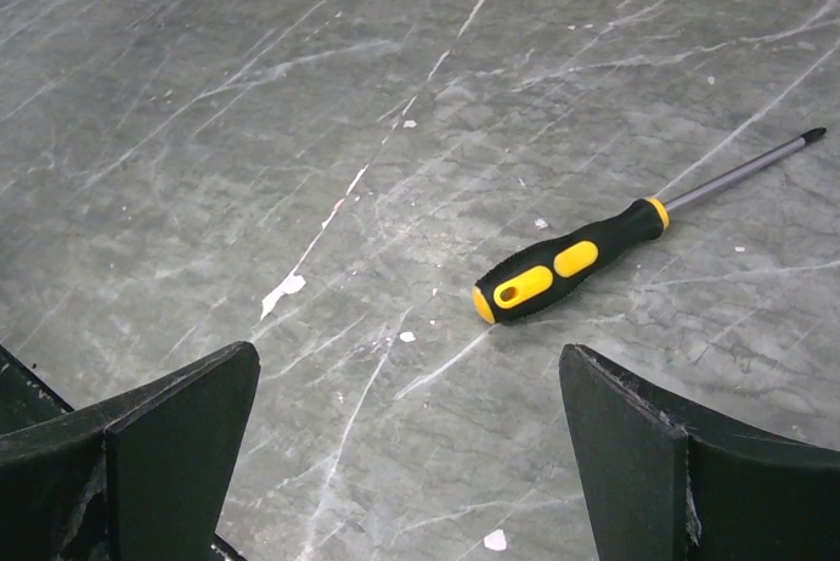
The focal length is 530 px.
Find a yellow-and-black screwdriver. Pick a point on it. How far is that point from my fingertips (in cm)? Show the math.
Where the fingertips would meet: pixel (408, 356), depth ~ 14.9 cm
Yellow-and-black screwdriver: pixel (539, 274), depth ~ 24.6 cm
Forward = object depth - fingertip depth = 24.6 - 14.9 = 9.7 cm
Right of the fingertips ~ 5.7 cm
Down from the fingertips ~ -2.6 cm
Straight-line distance = sqrt(forward**2 + right**2 + down**2) = sqrt(9.7**2 + 5.7**2 + (-2.6)**2) = 11.5 cm
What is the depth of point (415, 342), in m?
0.28
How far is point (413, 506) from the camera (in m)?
0.25
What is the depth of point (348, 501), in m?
0.25
